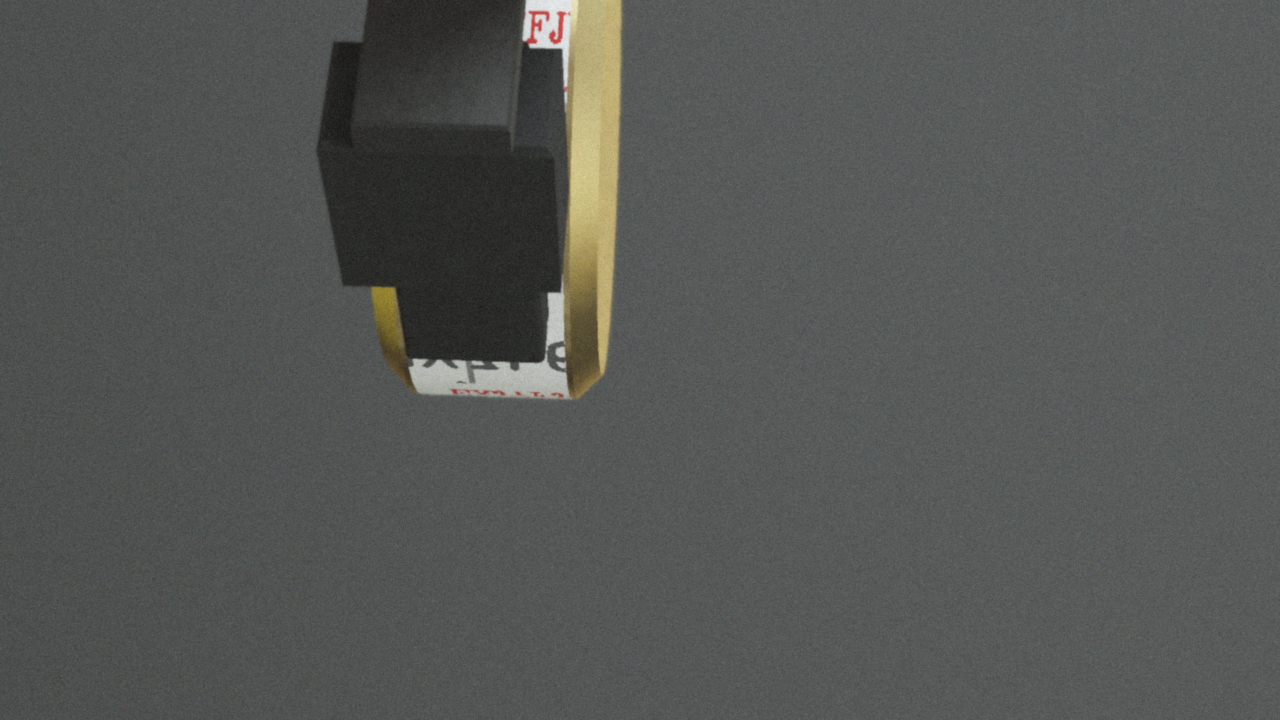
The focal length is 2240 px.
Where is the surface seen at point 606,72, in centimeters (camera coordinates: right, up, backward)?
(-0.5, 4.5, -35.1)

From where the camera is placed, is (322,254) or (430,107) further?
(322,254)

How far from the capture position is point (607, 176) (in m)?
0.37

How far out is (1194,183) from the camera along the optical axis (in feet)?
2.34

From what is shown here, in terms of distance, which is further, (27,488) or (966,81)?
(966,81)

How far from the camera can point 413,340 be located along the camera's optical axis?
33.2 centimetres

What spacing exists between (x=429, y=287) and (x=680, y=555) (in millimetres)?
344

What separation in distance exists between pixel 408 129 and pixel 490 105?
10 millimetres

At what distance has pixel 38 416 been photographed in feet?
2.17

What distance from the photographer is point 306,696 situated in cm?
61.1

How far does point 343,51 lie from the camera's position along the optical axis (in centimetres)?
28.4

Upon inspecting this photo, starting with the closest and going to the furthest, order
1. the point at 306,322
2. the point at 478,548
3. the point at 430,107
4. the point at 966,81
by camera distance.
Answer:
the point at 430,107
the point at 478,548
the point at 306,322
the point at 966,81

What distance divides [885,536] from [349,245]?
1.210 ft

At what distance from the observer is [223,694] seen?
0.61 metres

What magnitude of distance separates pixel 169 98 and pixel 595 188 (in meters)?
0.42

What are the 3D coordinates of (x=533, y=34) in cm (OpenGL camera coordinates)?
(-1.6, 4.9, -33.4)

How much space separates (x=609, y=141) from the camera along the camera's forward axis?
0.37 meters

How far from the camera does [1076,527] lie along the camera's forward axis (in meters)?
0.64

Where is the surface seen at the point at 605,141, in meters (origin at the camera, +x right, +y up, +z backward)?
(-0.005, 0.035, -0.356)

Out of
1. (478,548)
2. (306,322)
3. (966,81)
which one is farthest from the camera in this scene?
(966,81)

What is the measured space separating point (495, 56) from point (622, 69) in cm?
46.7

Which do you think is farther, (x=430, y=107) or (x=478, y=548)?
(x=478, y=548)

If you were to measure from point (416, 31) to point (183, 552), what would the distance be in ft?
1.26
